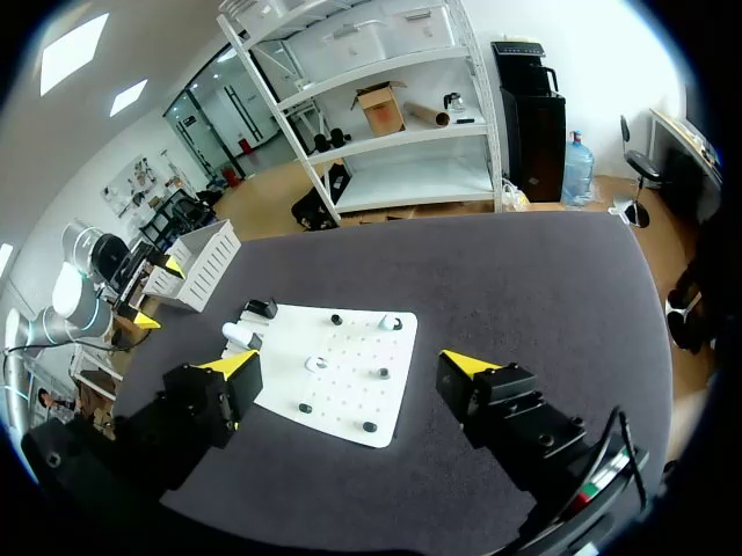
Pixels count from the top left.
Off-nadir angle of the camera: 43 degrees
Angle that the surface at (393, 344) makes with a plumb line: 89 degrees
